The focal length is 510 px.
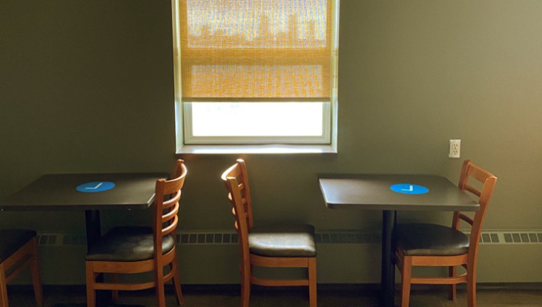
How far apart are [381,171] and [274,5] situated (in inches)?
47.6

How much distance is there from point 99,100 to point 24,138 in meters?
0.53

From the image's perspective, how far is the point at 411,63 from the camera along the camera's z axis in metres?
3.05

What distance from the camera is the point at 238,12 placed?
311 centimetres

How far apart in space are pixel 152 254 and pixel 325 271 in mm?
1150

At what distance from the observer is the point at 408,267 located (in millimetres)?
2652

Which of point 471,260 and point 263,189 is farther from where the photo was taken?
point 263,189

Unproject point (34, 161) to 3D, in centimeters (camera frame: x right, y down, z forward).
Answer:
(-145, 5, 315)

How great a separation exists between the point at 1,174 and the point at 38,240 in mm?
465

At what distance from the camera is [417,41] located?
9.94 ft

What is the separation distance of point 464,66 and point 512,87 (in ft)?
1.05

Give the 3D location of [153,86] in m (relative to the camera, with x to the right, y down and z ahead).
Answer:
(-0.70, -0.40, 3.07)

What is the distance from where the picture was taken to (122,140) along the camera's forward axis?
314 centimetres

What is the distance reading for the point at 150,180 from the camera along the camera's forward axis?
295 centimetres

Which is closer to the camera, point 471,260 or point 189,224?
point 471,260

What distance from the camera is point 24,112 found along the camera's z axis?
310 cm

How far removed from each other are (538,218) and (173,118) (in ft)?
7.74

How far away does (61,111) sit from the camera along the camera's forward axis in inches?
122

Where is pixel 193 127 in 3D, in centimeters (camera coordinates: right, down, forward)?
(-50, -17, 335)

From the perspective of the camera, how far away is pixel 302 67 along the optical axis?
3.16 meters
